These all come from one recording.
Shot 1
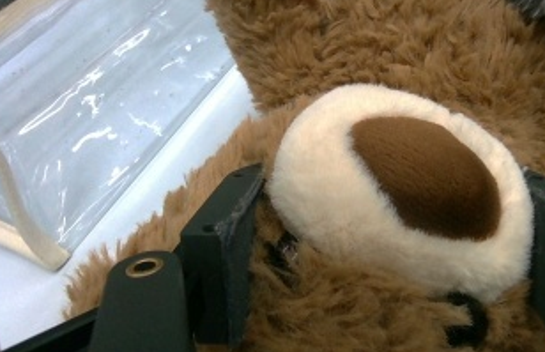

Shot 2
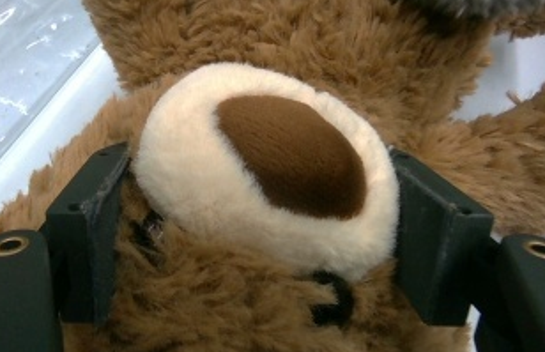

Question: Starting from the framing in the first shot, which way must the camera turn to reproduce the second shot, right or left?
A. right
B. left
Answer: A.

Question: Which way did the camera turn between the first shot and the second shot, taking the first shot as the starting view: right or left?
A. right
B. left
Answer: A.

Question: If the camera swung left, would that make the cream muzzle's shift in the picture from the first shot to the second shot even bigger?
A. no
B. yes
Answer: A.

